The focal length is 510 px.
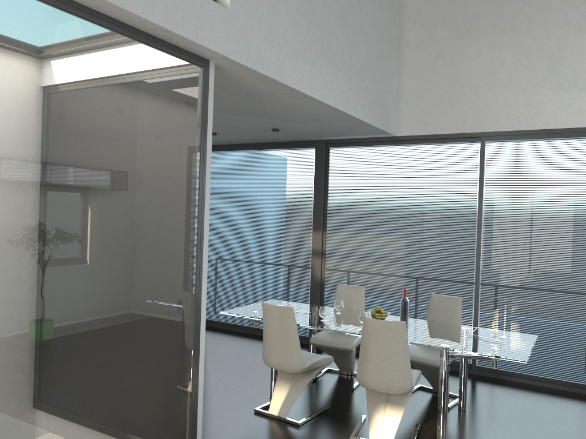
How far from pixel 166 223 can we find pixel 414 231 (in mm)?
3696

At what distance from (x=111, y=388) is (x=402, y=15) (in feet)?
17.4

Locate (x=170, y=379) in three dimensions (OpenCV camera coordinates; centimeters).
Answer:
(-75, 99, 313)

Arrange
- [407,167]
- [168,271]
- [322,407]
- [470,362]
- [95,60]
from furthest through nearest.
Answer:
[407,167] > [470,362] > [322,407] > [168,271] > [95,60]

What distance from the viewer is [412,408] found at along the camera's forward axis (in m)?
4.55

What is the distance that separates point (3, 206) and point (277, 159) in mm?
4962

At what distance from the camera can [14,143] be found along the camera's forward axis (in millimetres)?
2222

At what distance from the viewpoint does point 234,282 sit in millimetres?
7318

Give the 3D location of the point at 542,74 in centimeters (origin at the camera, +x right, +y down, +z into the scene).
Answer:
(263, -153, 534)

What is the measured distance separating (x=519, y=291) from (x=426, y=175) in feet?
5.33

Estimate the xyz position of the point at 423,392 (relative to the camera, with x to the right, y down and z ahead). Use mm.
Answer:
(1285, 1707, 4988)

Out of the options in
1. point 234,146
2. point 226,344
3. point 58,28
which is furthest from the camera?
point 234,146

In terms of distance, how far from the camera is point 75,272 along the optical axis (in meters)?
2.52

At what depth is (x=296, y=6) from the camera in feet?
13.1

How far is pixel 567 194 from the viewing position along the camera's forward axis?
17.1 ft

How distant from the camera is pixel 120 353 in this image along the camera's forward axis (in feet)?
9.12

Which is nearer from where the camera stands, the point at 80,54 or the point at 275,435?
the point at 80,54

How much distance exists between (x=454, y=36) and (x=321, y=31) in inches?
87.1

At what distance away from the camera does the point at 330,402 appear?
465 centimetres

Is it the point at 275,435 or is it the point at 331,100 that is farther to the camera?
the point at 331,100

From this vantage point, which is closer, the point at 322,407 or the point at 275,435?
the point at 275,435

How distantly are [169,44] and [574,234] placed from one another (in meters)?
4.37

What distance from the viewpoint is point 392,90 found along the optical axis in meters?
5.97
